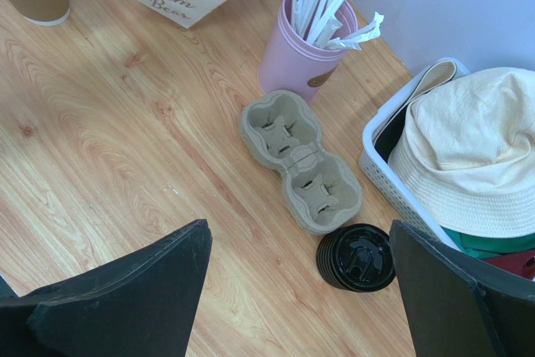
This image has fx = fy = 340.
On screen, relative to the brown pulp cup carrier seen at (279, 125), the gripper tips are lower.
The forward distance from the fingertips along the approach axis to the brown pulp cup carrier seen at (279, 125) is 32.8 centimetres.
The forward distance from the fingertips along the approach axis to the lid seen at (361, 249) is 14.5 centimetres.
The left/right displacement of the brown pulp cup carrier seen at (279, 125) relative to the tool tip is 3.6 centimetres to the left.
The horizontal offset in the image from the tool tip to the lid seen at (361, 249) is 8.0 centimetres to the right.
